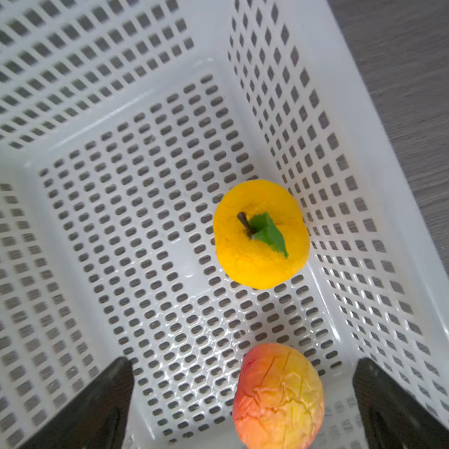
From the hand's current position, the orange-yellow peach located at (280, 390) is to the right.
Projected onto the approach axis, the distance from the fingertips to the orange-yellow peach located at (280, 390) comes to 4 centimetres.
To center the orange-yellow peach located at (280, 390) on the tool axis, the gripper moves 2 centimetres to the right and 7 centimetres down.
